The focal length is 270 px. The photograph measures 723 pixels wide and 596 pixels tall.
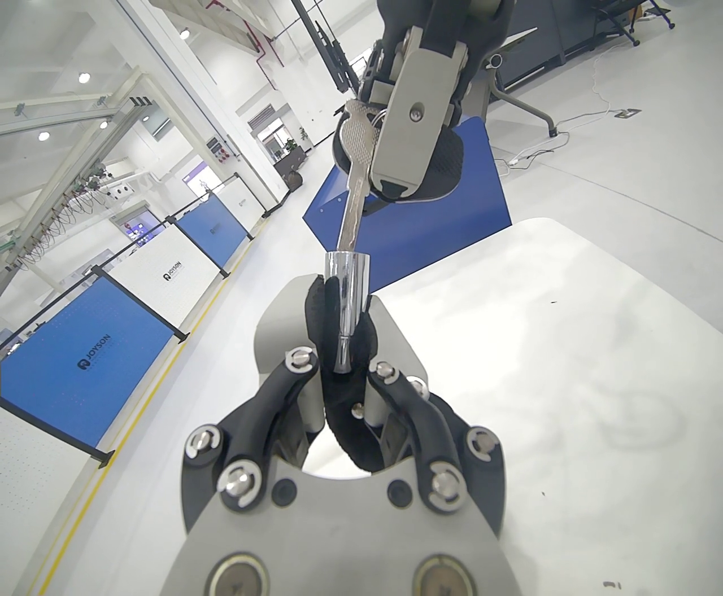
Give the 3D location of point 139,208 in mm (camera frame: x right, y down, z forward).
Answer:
(-4245, -1938, 5346)

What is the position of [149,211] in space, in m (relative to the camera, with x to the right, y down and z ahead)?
(-4.094, -1.913, 5.463)

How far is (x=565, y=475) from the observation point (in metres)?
0.236

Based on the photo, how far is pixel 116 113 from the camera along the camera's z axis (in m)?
4.551

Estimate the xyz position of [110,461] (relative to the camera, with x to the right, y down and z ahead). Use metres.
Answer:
(-1.944, 1.312, 2.076)

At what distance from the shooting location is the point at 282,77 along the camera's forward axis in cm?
599.7

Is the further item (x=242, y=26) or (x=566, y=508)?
(x=242, y=26)

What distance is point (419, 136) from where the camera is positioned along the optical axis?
4.03 inches

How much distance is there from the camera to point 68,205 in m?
4.620

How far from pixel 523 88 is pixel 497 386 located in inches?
172.12

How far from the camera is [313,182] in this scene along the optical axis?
6109mm

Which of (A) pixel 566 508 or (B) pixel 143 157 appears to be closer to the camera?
(A) pixel 566 508

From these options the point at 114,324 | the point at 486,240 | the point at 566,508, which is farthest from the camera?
the point at 114,324

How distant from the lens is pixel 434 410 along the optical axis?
76 millimetres

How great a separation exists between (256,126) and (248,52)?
4.821 ft

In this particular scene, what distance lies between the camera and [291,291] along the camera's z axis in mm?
107

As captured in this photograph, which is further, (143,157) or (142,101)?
(143,157)

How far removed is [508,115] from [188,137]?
5.108 metres

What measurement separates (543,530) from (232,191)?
6.245 m

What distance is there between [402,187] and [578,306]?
14.71 inches

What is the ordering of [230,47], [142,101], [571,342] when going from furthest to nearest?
[230,47] → [142,101] → [571,342]

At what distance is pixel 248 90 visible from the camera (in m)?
6.014

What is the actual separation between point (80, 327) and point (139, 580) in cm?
236.5
